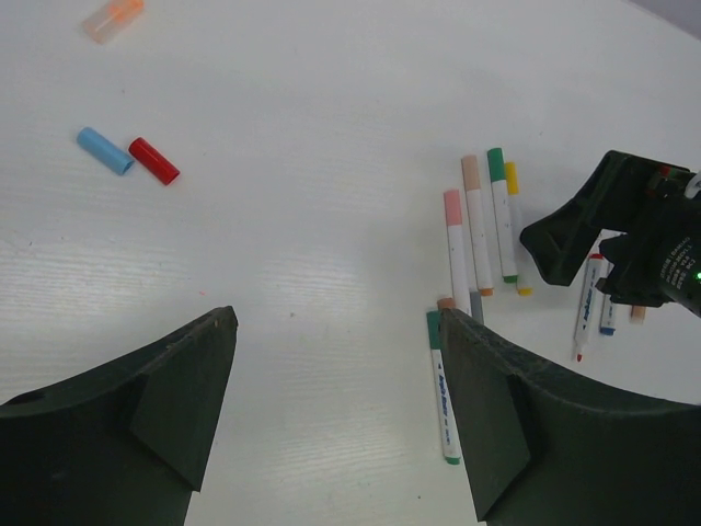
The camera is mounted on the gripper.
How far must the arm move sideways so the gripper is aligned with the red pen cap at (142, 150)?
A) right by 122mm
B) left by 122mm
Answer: B
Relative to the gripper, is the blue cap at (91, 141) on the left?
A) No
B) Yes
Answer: B
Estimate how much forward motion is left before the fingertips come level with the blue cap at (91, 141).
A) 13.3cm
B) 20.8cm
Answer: A
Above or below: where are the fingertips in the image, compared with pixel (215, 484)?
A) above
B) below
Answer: A
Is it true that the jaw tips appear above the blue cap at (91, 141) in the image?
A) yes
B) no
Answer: B
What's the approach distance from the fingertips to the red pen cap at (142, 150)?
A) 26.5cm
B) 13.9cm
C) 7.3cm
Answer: B
